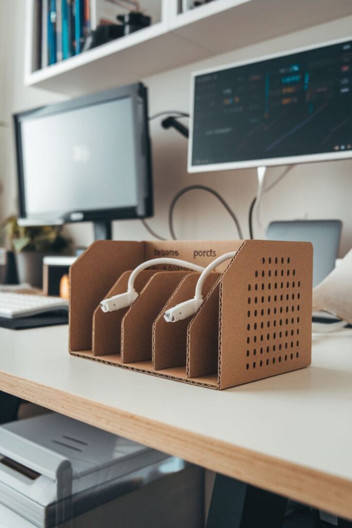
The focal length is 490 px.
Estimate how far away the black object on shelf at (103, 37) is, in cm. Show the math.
Opposite edges: (84, 42), (124, 27)
Physical size ≈ 12.9 cm
Apparent size = √((124 - 84)² + (42 - 27)²) = 43 px
Distance = focal length · physical size / apparent size = 490 · 12.9 / 43 = 147.0 cm
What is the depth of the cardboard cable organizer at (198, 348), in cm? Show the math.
Opposite edges: (69, 315), (312, 315)
Physical size ≈ 30.8 cm
Apparent size = 312 - 69 = 243 px
Distance = focal length · physical size / apparent size = 490 · 30.8 / 243 = 62.1 cm
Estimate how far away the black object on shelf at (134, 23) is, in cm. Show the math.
Opposite edges: (123, 28), (151, 17)
Physical size ≈ 8.6 cm
Apparent size = √((151 - 123)² + (28 - 17)²) = 30 px
Distance = focal length · physical size / apparent size = 490 · 8.6 / 30 = 140.5 cm
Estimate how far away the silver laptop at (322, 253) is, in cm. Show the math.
Opposite edges: (265, 237), (341, 237)
Physical size ≈ 16.0 cm
Apparent size = 341 - 265 = 76 px
Distance = focal length · physical size / apparent size = 490 · 16.0 / 76 = 103.2 cm
